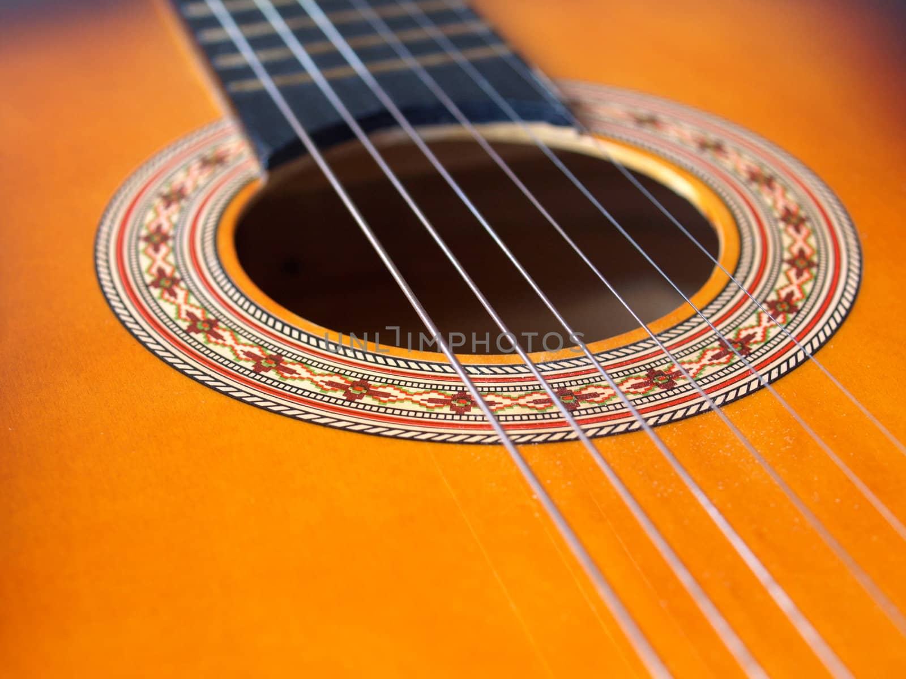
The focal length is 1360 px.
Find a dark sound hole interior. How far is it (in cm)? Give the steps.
Pixel: (370, 300)
Endpoints: (235, 238), (714, 253)
Size in pixels = √((714 − 235)² + (253 − 238)²) = 479 px
Physical size ≈ 8.6 cm
Distance = focal length × physical size / size in pixels = 1360 × 8.6 / 479 = 24.4 cm
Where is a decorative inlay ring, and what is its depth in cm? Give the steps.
Pixel: (433, 396)
Endpoints: (112, 304), (857, 283)
Size in pixels = √((857 − 112)² + (304 − 283)²) = 745 px
Physical size ≈ 12.3 cm
Distance = focal length × physical size / size in pixels = 1360 × 12.3 / 745 = 22.5 cm
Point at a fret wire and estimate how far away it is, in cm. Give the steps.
Pixel: (372, 68)
Endpoints: (229, 87), (505, 49)
Size in pixels = √((505 − 229)² + (87 − 49)²) = 279 px
Physical size ≈ 5.8 cm
Distance = focal length × physical size / size in pixels = 1360 × 5.8 / 279 = 28.3 cm
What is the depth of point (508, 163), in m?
0.26
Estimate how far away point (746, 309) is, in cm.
22.4
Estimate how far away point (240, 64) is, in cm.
28.3
